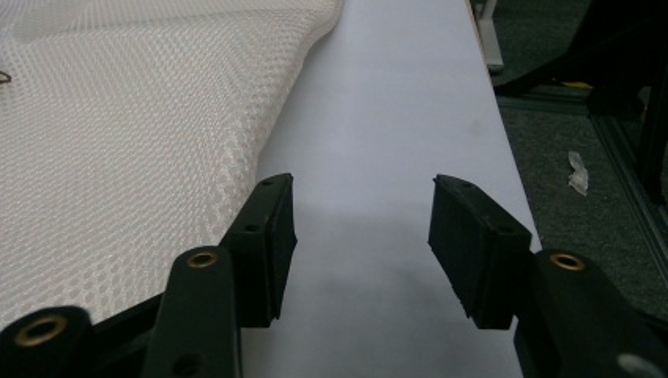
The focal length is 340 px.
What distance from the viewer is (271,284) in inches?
2.95

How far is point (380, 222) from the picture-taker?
135mm

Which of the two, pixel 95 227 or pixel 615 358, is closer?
pixel 615 358

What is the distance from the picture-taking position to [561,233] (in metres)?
0.96

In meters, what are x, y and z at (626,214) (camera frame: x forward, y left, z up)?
(0.993, -0.856, -0.077)

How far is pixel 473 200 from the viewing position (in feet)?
0.28

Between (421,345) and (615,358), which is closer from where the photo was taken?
(615,358)

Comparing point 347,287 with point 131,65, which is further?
point 131,65

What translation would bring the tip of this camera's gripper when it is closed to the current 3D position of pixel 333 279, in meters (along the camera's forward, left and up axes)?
(0.009, 0.009, -0.026)

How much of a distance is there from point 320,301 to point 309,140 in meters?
0.07

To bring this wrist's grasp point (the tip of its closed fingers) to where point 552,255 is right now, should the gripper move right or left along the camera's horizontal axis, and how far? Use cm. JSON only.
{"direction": "right", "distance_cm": 3.6}

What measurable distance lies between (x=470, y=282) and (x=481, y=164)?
3.40 inches

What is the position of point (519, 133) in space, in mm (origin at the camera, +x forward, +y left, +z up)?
(1201, -654, 196)

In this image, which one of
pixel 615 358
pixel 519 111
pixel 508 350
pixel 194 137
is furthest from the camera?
pixel 519 111

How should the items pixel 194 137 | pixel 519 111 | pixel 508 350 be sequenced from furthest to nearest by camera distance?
pixel 519 111, pixel 194 137, pixel 508 350

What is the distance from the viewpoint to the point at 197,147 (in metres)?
0.15

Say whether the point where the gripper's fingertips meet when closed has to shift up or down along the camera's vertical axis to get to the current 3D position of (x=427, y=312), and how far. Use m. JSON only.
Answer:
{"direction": "down", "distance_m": 0.035}

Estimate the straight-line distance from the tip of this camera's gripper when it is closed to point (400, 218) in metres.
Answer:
0.03

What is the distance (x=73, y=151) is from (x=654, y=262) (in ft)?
4.09

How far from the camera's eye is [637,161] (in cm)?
106.8

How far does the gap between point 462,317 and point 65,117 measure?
0.20 metres

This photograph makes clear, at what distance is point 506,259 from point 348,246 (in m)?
0.07

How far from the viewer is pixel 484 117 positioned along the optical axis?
6.64 inches

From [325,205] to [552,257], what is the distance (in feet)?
0.28

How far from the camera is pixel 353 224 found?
0.14 metres

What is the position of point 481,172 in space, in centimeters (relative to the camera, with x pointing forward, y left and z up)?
(14.8, -6.4, 0.7)

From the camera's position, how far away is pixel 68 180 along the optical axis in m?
0.15
